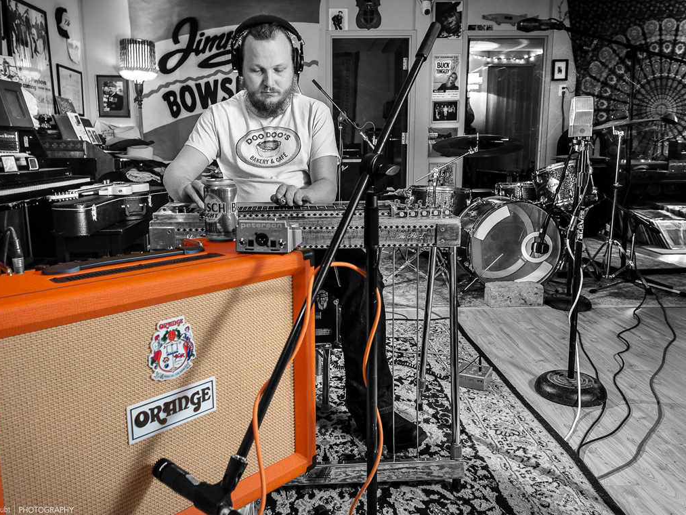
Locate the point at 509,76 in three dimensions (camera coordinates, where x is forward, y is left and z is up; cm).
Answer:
(591, -198, 214)

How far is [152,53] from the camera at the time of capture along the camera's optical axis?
17.2 feet

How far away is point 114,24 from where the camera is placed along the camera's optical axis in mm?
5370

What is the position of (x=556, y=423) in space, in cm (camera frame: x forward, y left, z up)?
(179, -77, -59)

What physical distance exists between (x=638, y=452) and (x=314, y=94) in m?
4.99

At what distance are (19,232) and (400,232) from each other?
318 centimetres

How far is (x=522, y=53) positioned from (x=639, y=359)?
15.1 feet

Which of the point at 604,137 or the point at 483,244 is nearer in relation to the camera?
the point at 483,244

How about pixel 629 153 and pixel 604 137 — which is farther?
pixel 604 137

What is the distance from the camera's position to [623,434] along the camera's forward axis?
1.71 m

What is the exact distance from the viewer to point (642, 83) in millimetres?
5684

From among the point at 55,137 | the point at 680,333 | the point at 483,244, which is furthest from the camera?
the point at 55,137

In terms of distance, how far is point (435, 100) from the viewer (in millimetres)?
5807

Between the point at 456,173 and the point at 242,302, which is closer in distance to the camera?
the point at 242,302

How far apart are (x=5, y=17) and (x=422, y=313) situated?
3832 mm

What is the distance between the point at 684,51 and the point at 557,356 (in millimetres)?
5049

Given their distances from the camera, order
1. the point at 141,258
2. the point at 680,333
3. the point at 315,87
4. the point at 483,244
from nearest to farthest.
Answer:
the point at 141,258, the point at 680,333, the point at 483,244, the point at 315,87

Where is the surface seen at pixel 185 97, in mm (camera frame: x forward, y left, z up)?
(5651, 1811, 1829)

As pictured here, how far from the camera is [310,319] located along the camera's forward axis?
104 cm

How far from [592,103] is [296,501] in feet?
5.91

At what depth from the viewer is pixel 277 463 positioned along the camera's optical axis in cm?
110

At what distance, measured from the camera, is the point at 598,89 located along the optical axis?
573cm

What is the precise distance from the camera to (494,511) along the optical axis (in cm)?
132
